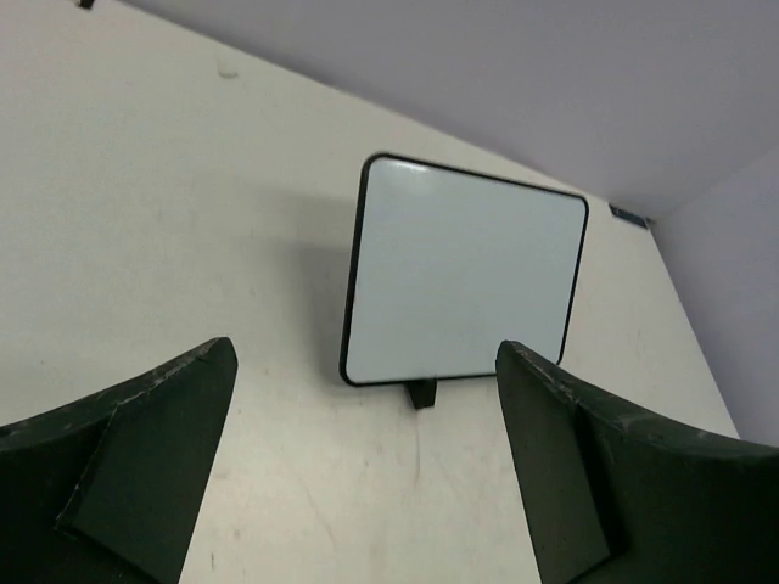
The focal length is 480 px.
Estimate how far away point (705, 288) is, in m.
0.888
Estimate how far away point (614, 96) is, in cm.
71.8
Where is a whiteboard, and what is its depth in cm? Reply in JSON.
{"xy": [466, 256], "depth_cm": 47.2}
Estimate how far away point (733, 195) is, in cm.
87.7
